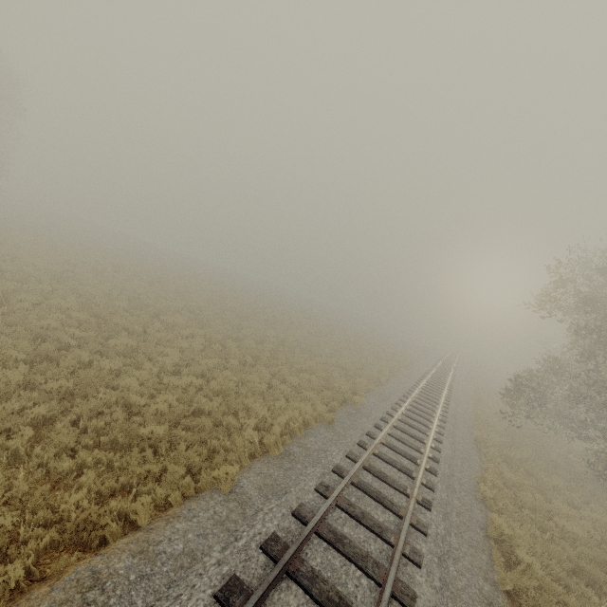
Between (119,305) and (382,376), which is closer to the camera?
(119,305)

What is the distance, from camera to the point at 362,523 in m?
6.51

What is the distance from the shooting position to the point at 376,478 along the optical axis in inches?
332

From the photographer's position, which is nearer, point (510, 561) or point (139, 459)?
point (139, 459)

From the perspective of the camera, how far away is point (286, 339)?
23.1m

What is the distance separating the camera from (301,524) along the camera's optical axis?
5.94 metres

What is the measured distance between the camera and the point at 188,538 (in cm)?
504

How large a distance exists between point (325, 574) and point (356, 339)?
29527mm

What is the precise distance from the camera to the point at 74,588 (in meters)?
3.92

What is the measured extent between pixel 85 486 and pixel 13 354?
17.0ft

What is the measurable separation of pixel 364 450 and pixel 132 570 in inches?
277

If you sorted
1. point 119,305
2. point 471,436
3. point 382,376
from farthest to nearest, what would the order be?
point 382,376 → point 119,305 → point 471,436

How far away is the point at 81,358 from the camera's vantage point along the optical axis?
378 inches

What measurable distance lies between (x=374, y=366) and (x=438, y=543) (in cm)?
1674

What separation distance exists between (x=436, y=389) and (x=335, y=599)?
2032 centimetres

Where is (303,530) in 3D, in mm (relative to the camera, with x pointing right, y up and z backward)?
(9, -4146, -5539)

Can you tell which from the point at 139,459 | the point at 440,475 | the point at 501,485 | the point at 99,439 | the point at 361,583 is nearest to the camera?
the point at 361,583

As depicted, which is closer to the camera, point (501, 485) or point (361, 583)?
point (361, 583)

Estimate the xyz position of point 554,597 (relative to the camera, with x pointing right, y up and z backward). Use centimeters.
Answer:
(576, -674, -697)

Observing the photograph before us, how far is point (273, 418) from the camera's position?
1073 cm

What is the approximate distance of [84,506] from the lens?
5000 mm

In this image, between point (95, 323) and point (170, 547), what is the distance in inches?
395

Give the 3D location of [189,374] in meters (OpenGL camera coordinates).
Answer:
(-4.27, -2.64, -11.34)
